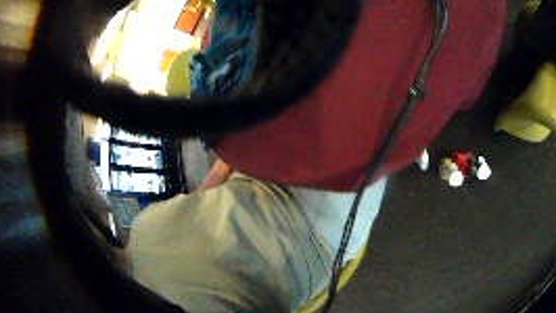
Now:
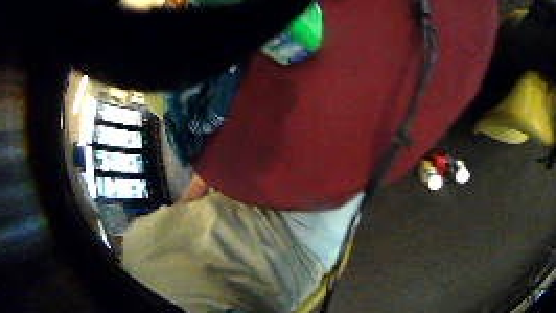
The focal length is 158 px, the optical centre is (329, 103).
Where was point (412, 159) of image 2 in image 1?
[432, 128]
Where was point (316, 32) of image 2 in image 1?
hidden
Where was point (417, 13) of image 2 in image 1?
out of view
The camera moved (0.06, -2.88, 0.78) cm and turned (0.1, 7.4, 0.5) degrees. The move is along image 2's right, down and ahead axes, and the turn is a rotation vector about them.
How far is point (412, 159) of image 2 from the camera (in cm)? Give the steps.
Same point in image 1: (432, 128)
Lens distortion: too large to triangulate
Depth ~ 12.5 cm
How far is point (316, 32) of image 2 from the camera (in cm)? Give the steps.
Same point in image 1: hidden, so can't triangulate
Depth ~ 15.5 cm
